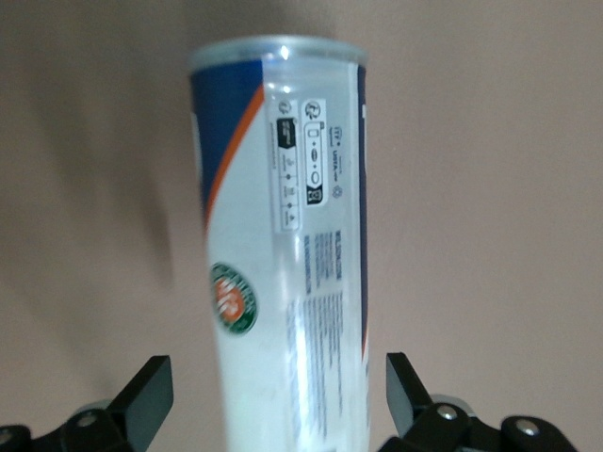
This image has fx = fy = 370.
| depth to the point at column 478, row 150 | 209 mm. |
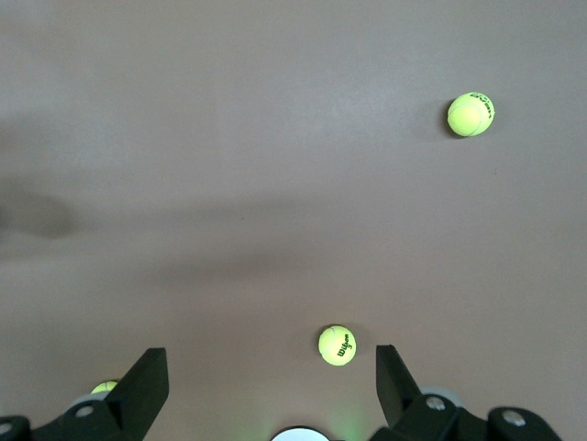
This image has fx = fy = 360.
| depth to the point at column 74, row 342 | 704 mm. |
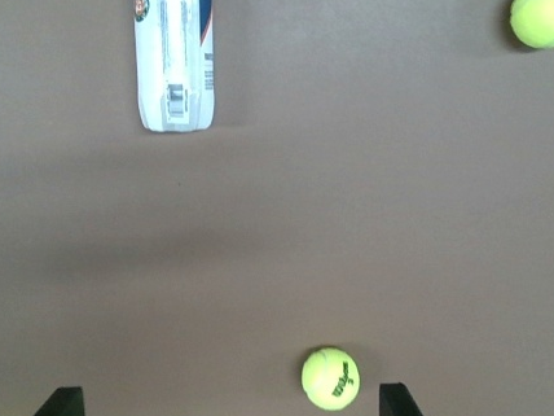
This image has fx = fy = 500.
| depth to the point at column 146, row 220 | 572 mm. |
